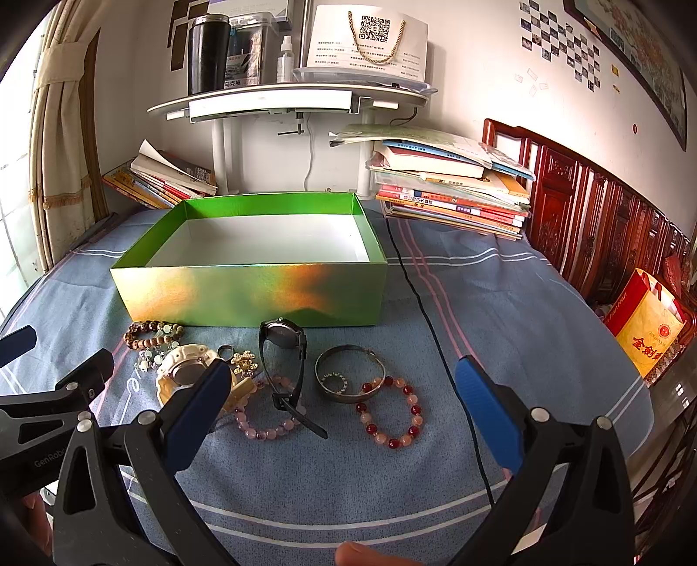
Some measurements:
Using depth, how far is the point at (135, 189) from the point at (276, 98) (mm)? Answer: Approximately 435 millimetres.
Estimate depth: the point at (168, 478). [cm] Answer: About 3.9 centimetres.
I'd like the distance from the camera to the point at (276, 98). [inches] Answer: The camera is 11.7 inches from the point at (276, 98).
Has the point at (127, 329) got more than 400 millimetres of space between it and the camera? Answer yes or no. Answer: no
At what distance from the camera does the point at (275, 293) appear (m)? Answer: I'd say 0.227 metres.
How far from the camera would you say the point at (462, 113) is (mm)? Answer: 545 millimetres from the camera.
